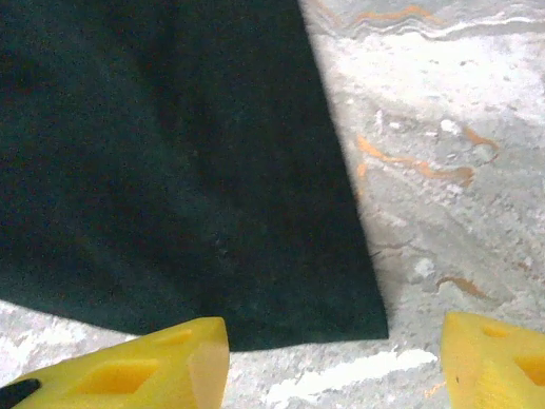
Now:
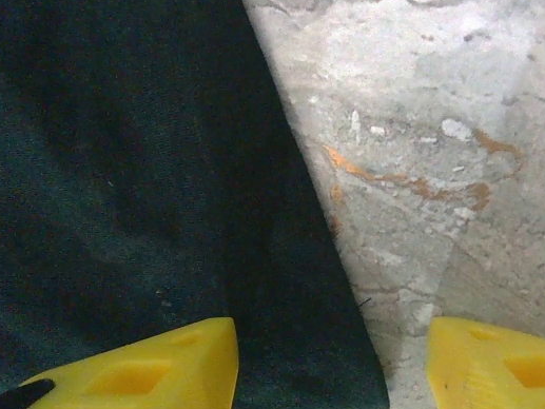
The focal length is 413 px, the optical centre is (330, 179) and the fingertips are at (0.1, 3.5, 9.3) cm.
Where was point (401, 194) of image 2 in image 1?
[408, 173]
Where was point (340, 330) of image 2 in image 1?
[355, 275]
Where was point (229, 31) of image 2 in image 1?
[294, 49]
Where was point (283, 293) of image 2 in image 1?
[314, 244]
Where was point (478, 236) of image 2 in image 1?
[463, 206]
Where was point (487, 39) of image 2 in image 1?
[476, 64]
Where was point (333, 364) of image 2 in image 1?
[348, 301]
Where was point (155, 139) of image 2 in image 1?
[232, 123]
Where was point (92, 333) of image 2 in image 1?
[164, 268]
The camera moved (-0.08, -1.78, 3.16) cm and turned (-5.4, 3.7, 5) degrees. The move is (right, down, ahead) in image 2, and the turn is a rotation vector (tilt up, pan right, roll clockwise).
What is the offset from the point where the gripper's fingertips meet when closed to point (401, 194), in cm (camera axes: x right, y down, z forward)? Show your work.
Match in image 1: (408, 173)
Lens distortion: small
With the camera's turn undone = (408, 173) rotated by (5.4, -3.7, -5) degrees = (379, 129)
Disparity in y = 129 - 194 = -65 px
Pixels from centre = 129 - 179 = -50 px
Depth = (focal length * move down - pixels from centre * move ahead) / disparity = (413 * (-1.78) - (-50) * 3.16) / (-65) = (-735.14 - (-158)) / (-65) = -577.14 / (-65) = 8.9 cm
Right of the camera = (x - centre x) * depth / focal length = (401 - 330) * 8.9 / 413 = 1.5 cm
Down from the camera = (y - centre y) * depth / focal length = (194 - 179) * 8.9 / 413 = 0.3 cm
Offset = (right, down, depth) - fingertips = (1.5, 0.3, 8.9) - (0.1, 3.5, 9.3) = (1.4, -3.2, -0.4) cm
Between the fingers? no
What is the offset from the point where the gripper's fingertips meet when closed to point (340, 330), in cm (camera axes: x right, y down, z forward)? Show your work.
Match in image 1: (355, 275)
Lens distortion: small
With the camera's turn undone = (355, 275) rotated by (5.4, -3.7, -5) degrees = (335, 233)
Disparity in y = 233 - 330 = -97 px
Pixels from centre = 233 - 179 = 54 px
Depth = (focal length * move down - pixels from centre * move ahead) / disparity = (413 * (-1.78) - 54 * 3.16) / (-97) = (-735.14 - 170.64) / (-97) = -905.78 / (-97) = 9.3 cm
Right of the camera = (x - centre x) * depth / focal length = (340 - 330) * 9.3 / 413 = 0.2 cm
Down from the camera = (y - centre y) * depth / focal length = (330 - 179) * 9.3 / 413 = 3.4 cm
Offset = (right, down, depth) - fingertips = (0.2, 3.4, 9.3) - (0.1, 3.5, 9.3) = (0.1, -0.1, 0.0) cm
Between the fingers? yes
